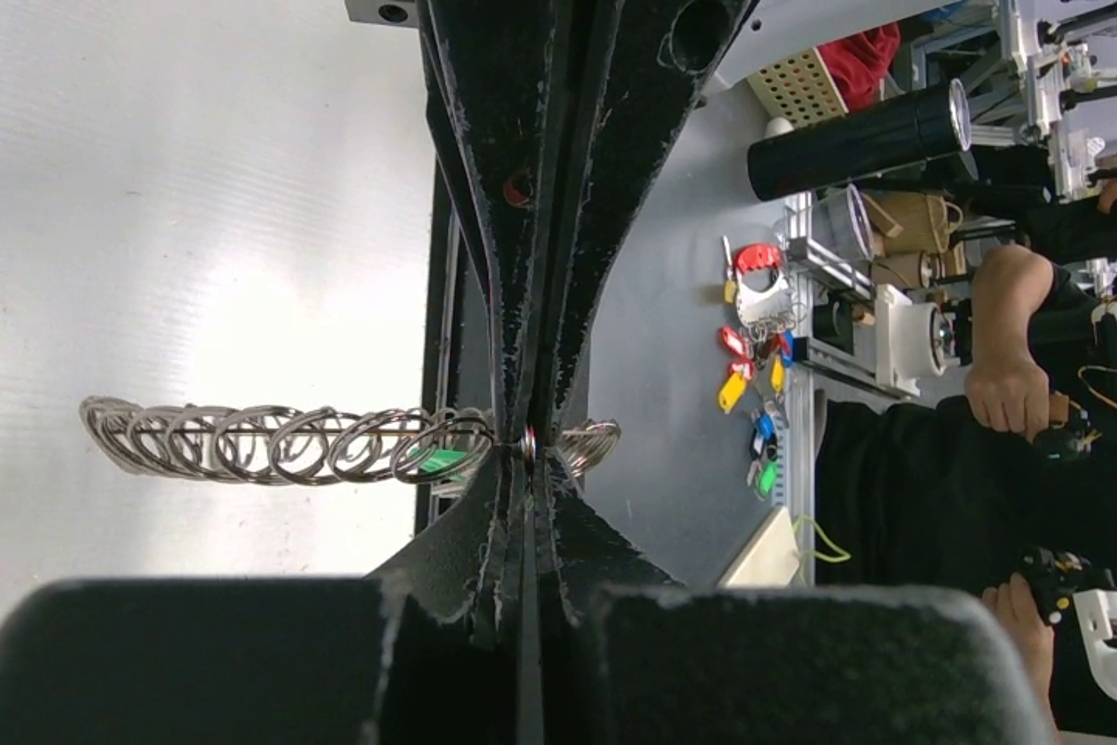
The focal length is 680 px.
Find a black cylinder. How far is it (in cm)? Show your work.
Pixel: (914, 128)
Endpoints: (850, 114), (868, 174)
Apparent size = sqrt((868 - 850)**2 + (174 - 114)**2) = 63 px
Actual size ~ 6.3 cm
Distance from the camera = focal length * actual size / apparent size = 680 * 6.3 / 63 = 68.0 cm
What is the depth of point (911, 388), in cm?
100.3
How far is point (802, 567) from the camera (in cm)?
78.3
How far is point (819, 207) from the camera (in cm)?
82.9
